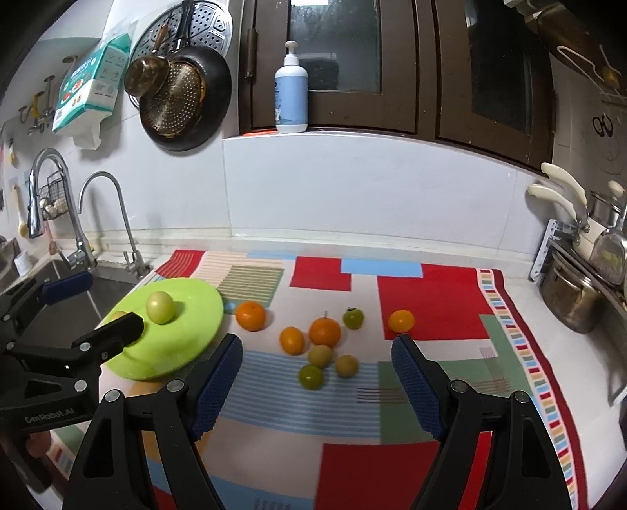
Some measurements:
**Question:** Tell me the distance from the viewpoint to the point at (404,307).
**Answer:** I'd estimate 361 mm.

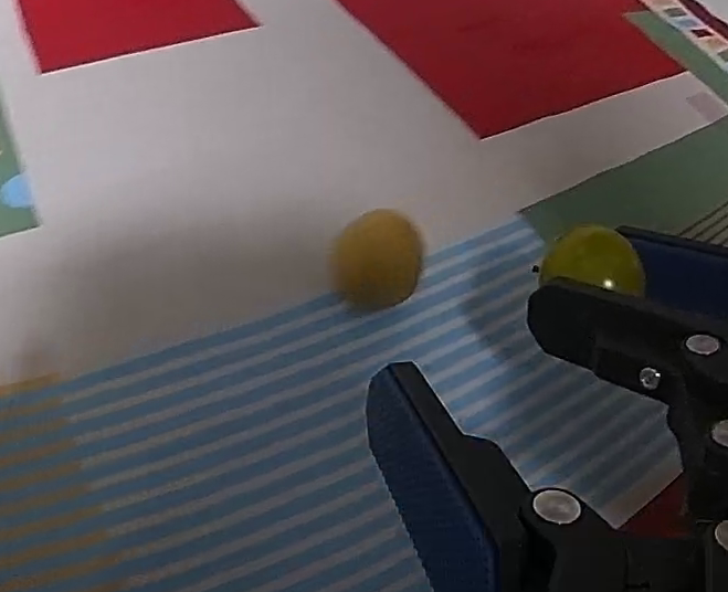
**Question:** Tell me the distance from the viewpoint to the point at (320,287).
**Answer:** I'd estimate 209 mm.

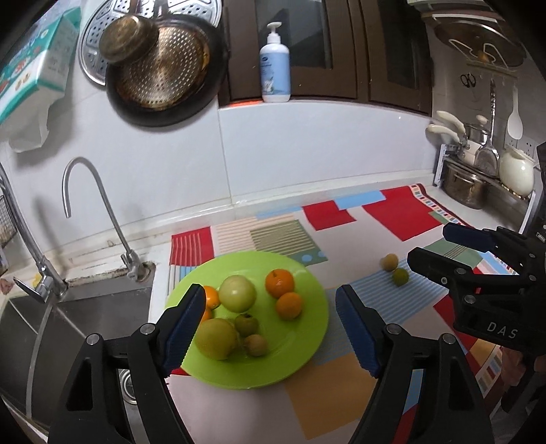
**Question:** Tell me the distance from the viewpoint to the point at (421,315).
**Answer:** I'd estimate 225 mm.

